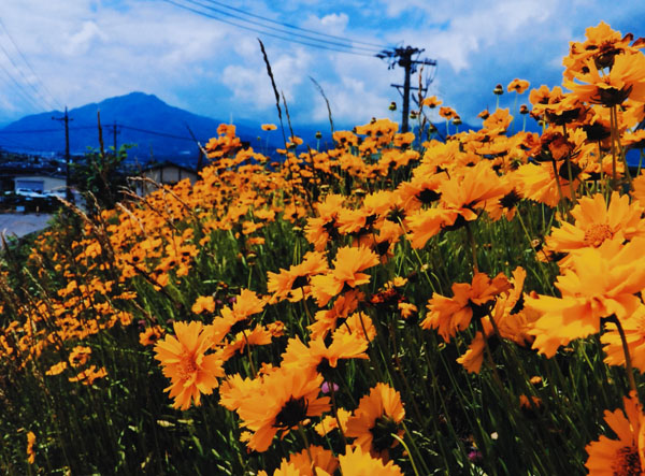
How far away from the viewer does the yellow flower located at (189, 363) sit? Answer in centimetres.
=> 31.7 centimetres.
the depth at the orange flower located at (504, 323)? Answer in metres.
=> 0.303 metres.
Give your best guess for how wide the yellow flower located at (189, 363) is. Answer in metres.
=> 0.049 metres.
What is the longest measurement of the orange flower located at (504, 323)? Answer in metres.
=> 0.065 metres.
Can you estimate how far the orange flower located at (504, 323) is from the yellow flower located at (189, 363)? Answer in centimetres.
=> 18.4 centimetres.
